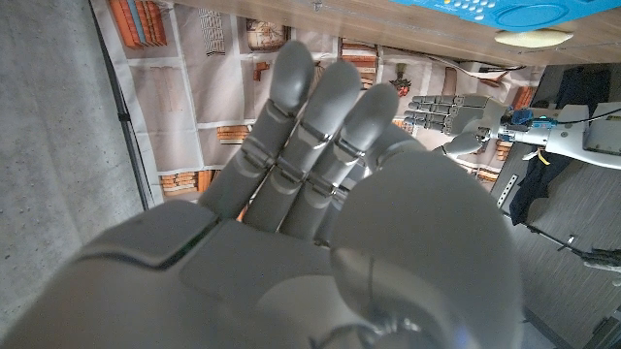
Q1. Please tell me the depth of the spot at (x=453, y=58) as seen from the camera.
Options: 32.4 inches | 4.2 inches | 8.3 inches | 16.4 inches
A1. 32.4 inches

Q2. i need the depth for the spot at (x=570, y=260)
Options: 462.7 inches | 60.1 inches | 118.7 inches | 234.3 inches
A2. 60.1 inches

Q3. quick q: the spot at (x=536, y=258) farther from cam than the spot at (x=384, y=70)?
Options: Yes | No
A3. Yes

Q4. Verify: the spot at (x=550, y=50) has smaller depth from the camera than the spot at (x=89, y=200).
Options: No | Yes
A4. Yes

Q5. What's the camera's distance to the spot at (x=482, y=39)?
Options: 47.5 inches | 9.9 inches | 21.7 inches | 4.5 inches
A5. 21.7 inches

Q6. In the actual world, the spot at (x=536, y=258) is how far from the spot at (x=550, y=50)?
Options: 21.1 inches | 71.5 inches | 47.6 inches | 31.7 inches
A6. 71.5 inches

Q7. Please estimate how far the spot at (x=570, y=260) lies from the spot at (x=89, y=200).
Options: 467.3 inches | 106.5 inches | 223.1 inches
A7. 106.5 inches

